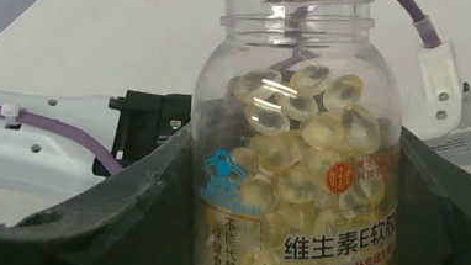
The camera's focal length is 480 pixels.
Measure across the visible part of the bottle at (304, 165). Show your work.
Actual span ≈ 4.6 cm
Edge pixels: (194, 165), (396, 165)
Apparent span = 396 − 194 = 202 px
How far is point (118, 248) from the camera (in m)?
0.069
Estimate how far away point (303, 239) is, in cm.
9.7
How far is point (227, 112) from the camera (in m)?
0.101
